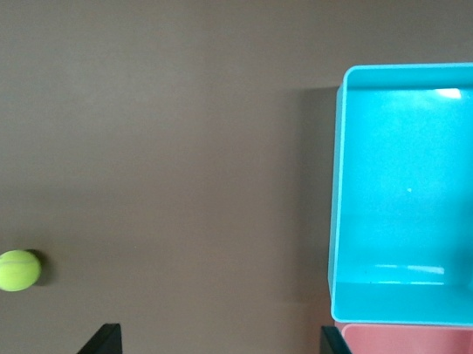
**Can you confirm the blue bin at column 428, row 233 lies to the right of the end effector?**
yes

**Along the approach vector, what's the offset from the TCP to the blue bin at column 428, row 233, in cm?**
The blue bin at column 428, row 233 is 34cm ahead.

